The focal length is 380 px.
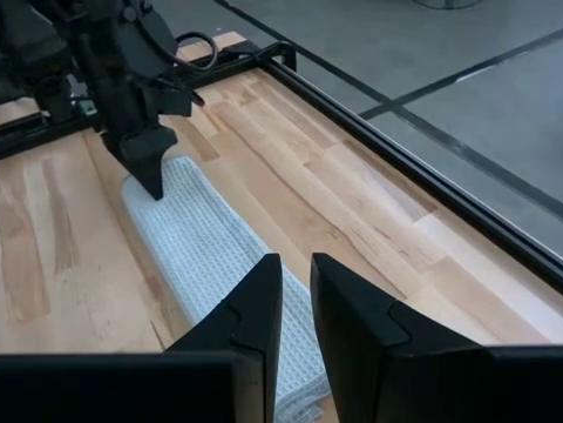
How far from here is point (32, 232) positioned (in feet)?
1.55

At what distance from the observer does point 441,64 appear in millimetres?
2491

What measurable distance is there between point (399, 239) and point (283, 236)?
132 mm

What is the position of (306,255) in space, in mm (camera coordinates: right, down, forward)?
(27, 49, 431)

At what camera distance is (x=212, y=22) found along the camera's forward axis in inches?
124.84

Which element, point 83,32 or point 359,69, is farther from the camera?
point 359,69

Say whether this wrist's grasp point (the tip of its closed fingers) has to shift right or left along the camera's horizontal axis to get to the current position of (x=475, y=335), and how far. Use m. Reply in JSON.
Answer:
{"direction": "right", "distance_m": 0.174}

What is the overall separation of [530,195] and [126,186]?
68.04 inches

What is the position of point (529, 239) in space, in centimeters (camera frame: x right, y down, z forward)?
(26.2, 2.9, 41.5)

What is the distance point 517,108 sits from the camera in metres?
2.11

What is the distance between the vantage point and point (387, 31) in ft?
9.39

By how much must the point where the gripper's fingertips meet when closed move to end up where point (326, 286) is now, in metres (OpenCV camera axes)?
(0.004, -0.001, -0.022)

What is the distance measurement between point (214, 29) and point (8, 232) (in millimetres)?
3004

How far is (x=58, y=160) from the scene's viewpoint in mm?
570

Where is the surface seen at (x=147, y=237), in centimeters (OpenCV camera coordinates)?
(-15.6, 3.1, 43.9)

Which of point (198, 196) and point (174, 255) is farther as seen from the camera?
point (198, 196)

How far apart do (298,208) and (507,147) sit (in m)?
1.80

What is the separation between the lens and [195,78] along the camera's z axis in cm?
69.4

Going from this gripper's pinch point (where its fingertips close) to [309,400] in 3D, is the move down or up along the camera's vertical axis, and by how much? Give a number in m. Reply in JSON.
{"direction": "down", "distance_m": 0.140}

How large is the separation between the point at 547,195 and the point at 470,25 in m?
1.79

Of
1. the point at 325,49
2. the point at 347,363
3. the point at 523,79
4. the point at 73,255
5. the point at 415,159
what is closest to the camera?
the point at 347,363

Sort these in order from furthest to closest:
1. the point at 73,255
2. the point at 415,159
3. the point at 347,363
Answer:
the point at 415,159, the point at 73,255, the point at 347,363

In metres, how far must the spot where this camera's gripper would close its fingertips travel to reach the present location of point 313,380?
0.25

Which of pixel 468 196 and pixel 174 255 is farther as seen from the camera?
pixel 468 196

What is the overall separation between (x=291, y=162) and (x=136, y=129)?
0.707 feet

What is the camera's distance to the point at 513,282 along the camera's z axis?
0.40m

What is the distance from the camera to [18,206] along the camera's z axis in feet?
1.65
